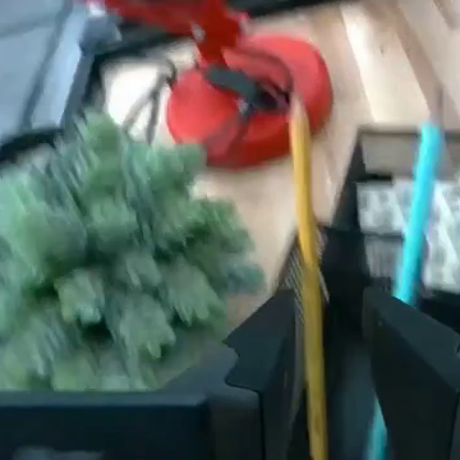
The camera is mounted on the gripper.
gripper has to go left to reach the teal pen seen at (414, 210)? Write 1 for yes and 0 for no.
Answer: 0
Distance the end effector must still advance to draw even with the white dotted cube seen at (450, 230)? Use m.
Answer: About 0.127 m along the axis.
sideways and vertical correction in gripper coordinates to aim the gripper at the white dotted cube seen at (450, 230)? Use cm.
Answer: Go 8.0 cm to the right and 2.4 cm down.
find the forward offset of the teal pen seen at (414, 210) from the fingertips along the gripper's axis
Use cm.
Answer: 4.4 cm in the pointing direction.
